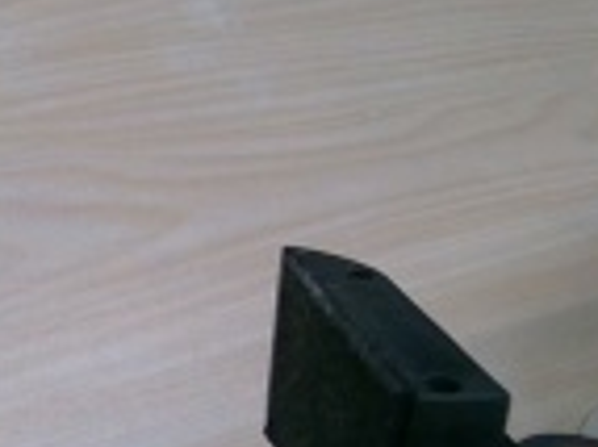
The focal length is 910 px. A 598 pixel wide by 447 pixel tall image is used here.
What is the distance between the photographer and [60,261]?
246mm

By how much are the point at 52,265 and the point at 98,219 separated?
0.083 feet

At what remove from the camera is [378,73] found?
386 mm

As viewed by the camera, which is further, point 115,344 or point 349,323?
point 115,344

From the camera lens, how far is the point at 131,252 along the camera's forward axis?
0.852 ft

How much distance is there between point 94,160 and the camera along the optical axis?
0.282m

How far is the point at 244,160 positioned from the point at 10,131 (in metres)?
0.079

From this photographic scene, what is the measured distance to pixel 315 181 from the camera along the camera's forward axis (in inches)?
12.55

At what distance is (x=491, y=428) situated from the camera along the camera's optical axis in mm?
84

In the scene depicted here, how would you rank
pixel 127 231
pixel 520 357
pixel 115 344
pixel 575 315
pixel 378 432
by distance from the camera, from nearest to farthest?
pixel 378 432 → pixel 115 344 → pixel 127 231 → pixel 520 357 → pixel 575 315

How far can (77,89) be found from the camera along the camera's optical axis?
0.998ft

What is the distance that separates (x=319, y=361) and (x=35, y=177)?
0.186 meters

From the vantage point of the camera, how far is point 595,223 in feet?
1.206

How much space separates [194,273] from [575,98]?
23.2 cm

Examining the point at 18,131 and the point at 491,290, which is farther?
the point at 491,290

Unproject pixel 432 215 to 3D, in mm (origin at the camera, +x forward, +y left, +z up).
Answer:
(332, -43, 2)

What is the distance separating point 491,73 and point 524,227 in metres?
0.099

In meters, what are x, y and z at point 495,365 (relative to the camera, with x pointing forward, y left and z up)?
(0.288, -0.056, -0.043)

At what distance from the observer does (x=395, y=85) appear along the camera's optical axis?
1.262 ft

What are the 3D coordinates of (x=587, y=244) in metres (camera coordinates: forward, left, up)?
(0.356, -0.098, -0.009)

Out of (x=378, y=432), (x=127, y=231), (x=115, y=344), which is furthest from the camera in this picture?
(x=127, y=231)

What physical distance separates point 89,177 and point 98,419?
88mm

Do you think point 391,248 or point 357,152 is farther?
point 357,152
